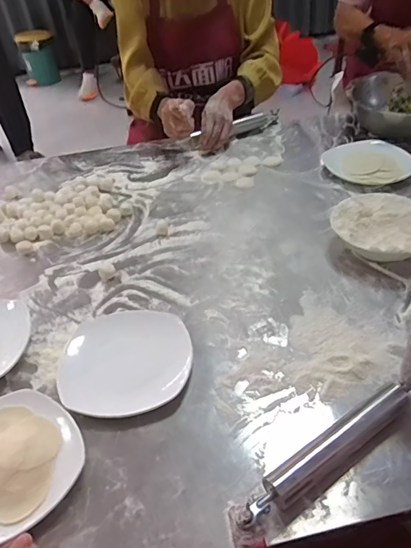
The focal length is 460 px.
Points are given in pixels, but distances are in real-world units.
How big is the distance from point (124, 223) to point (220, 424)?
0.502 meters

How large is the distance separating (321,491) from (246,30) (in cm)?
114.7

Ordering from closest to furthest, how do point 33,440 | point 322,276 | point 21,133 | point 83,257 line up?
point 33,440, point 322,276, point 83,257, point 21,133

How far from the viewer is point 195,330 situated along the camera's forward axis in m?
0.683

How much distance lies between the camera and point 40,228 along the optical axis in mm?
898

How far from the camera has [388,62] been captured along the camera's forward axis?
1.311 meters

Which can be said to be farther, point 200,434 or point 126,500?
point 200,434

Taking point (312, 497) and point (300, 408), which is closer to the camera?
point (312, 497)

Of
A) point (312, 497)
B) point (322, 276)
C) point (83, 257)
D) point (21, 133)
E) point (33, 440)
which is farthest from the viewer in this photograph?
point (21, 133)

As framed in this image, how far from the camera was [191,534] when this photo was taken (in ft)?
1.493

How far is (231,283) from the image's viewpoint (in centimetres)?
75.9

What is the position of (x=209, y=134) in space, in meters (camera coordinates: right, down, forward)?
(0.010, -0.326, 1.108)

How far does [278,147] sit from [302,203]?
24.8 cm

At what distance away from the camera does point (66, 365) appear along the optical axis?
60.8cm

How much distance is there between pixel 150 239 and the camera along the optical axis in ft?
2.845

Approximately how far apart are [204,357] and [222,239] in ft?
0.975

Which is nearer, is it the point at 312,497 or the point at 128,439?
the point at 312,497

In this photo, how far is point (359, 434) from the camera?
1.655 ft

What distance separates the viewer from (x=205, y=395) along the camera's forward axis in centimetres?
58.6

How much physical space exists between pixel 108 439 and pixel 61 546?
0.415ft

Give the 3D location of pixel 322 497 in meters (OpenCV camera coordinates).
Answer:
(0.127, 0.245, 0.474)

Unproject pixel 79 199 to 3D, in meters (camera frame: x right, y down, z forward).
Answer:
(-0.258, -0.152, 0.964)

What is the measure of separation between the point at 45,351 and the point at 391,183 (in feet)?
2.425
